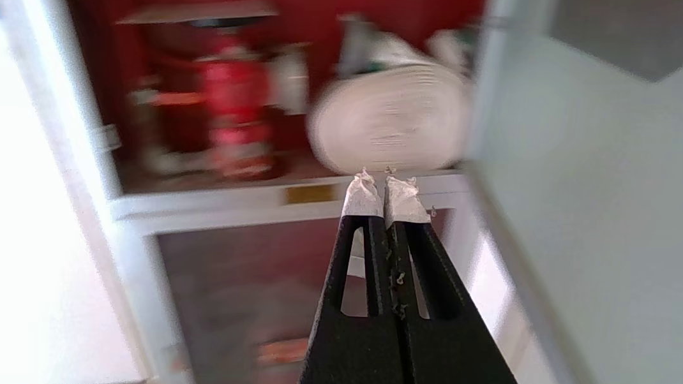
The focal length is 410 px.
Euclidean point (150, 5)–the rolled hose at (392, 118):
16.9 in
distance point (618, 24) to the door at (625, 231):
7.4 in
